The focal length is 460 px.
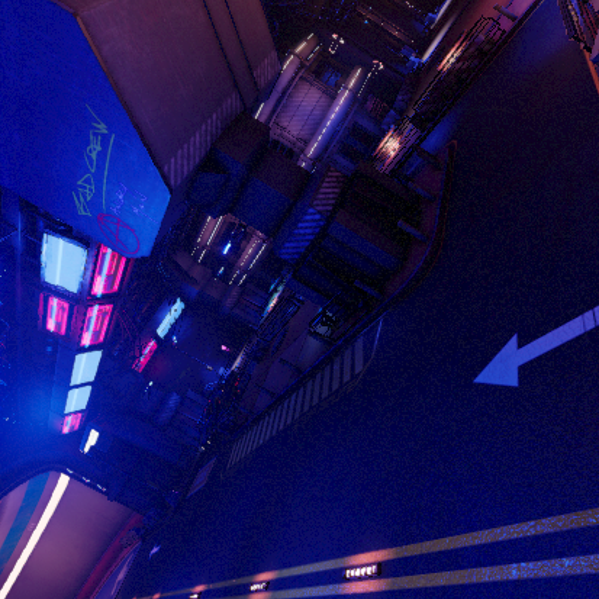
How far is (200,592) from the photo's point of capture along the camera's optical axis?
670 inches

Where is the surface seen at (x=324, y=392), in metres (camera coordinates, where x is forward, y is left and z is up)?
(16.49, -0.82, -3.17)

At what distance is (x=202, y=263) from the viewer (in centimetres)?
4682

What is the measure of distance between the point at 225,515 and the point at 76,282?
11.3 meters

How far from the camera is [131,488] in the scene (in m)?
34.7

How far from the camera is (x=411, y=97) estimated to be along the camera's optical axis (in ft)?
109

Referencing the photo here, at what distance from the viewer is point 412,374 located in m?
11.2

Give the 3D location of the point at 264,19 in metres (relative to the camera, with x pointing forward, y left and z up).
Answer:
(18.25, 1.45, 11.52)

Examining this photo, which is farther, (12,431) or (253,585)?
(12,431)

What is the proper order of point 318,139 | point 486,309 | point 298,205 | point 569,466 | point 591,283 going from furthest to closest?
point 318,139
point 298,205
point 486,309
point 591,283
point 569,466

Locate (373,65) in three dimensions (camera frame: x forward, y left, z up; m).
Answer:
(36.58, -5.93, 18.96)

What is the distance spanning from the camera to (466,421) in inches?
335

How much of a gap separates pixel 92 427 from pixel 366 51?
3480 cm

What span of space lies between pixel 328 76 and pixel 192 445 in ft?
97.5

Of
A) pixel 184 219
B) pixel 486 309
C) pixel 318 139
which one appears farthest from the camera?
pixel 184 219

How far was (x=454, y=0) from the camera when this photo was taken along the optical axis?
135 ft

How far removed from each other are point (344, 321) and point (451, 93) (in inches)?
509

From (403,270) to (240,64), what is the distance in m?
9.66

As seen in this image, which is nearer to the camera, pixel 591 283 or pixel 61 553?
pixel 591 283

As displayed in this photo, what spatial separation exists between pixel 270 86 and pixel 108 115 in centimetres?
982

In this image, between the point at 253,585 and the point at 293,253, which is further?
the point at 293,253

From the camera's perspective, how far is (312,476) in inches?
531

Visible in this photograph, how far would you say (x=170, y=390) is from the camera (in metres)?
41.1
